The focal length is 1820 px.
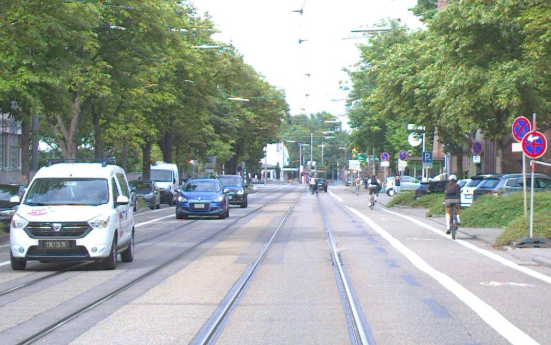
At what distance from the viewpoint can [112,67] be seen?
6495cm

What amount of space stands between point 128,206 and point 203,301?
889 cm

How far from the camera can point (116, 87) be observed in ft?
227

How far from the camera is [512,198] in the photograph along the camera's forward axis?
56.7 m

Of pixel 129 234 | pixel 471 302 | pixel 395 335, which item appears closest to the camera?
pixel 395 335

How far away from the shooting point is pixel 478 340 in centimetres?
1721

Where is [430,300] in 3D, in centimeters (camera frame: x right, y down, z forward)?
(194, 159, 2270)

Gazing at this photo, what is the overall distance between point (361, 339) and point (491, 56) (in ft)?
186

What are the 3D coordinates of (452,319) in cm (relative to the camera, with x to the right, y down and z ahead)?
(193, 159, 1976)

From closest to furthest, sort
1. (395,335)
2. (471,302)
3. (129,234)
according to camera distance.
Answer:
(395,335) → (471,302) → (129,234)

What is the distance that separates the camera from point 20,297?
22726 mm

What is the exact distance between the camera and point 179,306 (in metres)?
20.9

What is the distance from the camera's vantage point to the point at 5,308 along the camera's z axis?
68.1 feet

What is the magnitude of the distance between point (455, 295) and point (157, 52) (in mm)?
55688

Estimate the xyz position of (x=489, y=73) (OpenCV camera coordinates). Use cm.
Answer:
(819, -376, 6940)

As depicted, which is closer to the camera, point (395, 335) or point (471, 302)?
point (395, 335)

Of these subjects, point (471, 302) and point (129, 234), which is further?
point (129, 234)

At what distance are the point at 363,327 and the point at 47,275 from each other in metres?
10.3

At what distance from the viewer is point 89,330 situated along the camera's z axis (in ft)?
58.2

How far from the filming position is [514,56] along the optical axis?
70595 millimetres

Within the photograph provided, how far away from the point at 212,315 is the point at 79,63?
3799 cm

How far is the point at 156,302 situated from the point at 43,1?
26.6 m
